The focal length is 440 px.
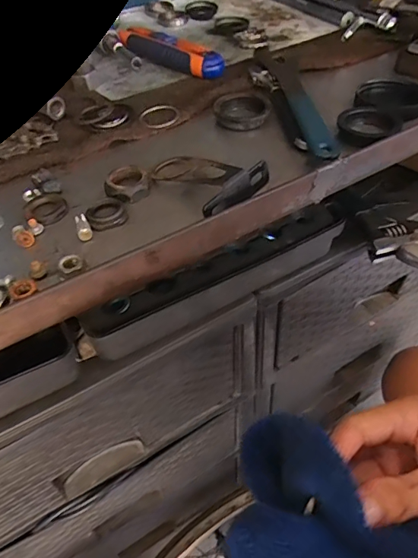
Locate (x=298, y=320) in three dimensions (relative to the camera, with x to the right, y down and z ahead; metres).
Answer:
(0.094, 0.043, 0.462)

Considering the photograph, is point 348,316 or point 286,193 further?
point 348,316

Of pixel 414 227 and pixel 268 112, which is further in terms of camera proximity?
pixel 414 227

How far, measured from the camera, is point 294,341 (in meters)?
0.489

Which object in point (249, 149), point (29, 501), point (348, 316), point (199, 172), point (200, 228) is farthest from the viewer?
point (348, 316)

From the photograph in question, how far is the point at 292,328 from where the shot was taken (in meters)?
0.468

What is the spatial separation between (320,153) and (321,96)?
0.341 feet

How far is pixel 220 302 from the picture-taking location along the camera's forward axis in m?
0.374

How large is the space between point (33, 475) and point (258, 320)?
0.780 feet

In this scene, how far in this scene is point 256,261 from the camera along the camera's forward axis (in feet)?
1.179

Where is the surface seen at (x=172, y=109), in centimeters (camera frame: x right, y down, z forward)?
(-3.1, -14.4, 37.3)

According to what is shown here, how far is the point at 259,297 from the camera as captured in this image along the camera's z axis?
398mm

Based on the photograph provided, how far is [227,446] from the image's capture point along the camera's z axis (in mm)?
562

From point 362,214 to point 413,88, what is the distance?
120 mm

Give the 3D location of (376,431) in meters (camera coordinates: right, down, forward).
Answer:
(0.098, 0.089, 0.257)

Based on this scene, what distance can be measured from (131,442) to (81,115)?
0.325 metres

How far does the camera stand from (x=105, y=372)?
356 millimetres

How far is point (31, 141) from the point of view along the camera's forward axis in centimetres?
35.3

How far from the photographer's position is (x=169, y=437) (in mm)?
466

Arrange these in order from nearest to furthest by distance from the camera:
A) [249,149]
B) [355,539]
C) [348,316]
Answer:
1. [355,539]
2. [249,149]
3. [348,316]

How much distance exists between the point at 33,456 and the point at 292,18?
541 millimetres

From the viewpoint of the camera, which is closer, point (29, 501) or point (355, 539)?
point (355, 539)

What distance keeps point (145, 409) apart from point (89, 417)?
0.060m
